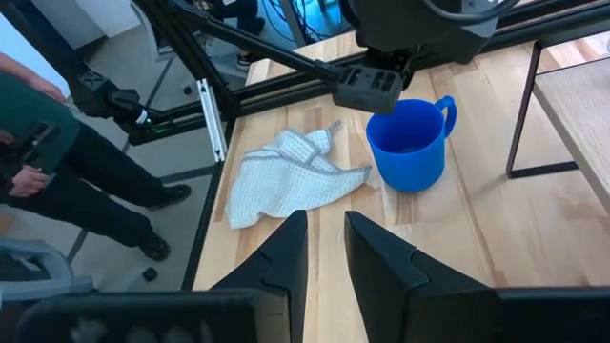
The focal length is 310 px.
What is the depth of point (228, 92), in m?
0.603
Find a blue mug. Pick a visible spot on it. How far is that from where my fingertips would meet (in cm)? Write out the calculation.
Where the fingertips would meet: at (332, 224), depth ≈ 10.9 cm
Blue mug: at (407, 132), depth ≈ 39.0 cm
Ahead = object depth - fingertip depth = 39.0 - 10.9 = 28.1 cm
Right of the fingertips ≈ 12.1 cm
Down from the fingertips ≈ -6.7 cm
Straight-line distance = √(ahead² + right² + down²) = √(28.1² + 12.1² + (-6.7)²) = 31.3 cm
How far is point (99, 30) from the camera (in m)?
4.217
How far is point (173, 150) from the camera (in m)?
2.169
